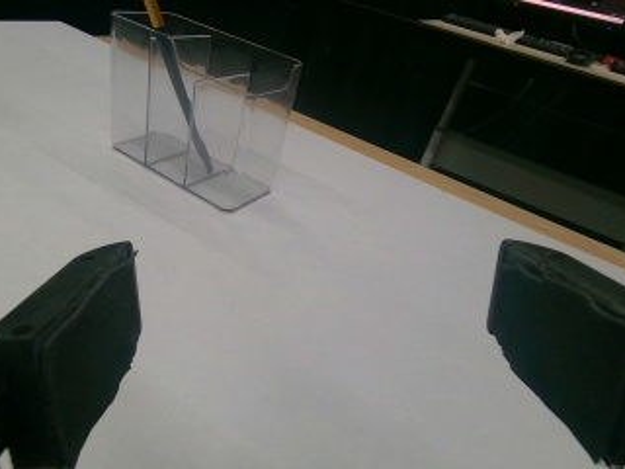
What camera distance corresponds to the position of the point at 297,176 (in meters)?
0.378

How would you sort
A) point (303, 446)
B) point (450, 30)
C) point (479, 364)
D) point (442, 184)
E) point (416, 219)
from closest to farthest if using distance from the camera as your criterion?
point (303, 446), point (479, 364), point (416, 219), point (442, 184), point (450, 30)

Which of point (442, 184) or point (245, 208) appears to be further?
point (442, 184)

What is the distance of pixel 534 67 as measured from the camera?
3.369 feet

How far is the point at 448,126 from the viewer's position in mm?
1659

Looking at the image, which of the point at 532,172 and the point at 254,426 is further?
the point at 532,172

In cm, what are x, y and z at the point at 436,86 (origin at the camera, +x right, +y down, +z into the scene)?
(45.1, -54.2, 159.9)

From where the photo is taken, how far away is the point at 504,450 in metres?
0.201

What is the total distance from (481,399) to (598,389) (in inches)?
6.73

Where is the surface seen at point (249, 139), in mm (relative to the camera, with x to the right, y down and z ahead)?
(-44, -65, 288)

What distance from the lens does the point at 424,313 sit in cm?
26.8

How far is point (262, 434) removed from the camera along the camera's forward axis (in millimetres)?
173

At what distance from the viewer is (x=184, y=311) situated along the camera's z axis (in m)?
0.214

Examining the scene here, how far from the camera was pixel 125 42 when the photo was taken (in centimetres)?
27.8

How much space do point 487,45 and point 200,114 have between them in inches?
39.11

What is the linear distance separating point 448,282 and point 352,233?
7.5cm

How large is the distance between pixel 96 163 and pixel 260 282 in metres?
0.165

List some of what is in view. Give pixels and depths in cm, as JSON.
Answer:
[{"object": "organizer", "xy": [200, 112], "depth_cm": 27.0}]
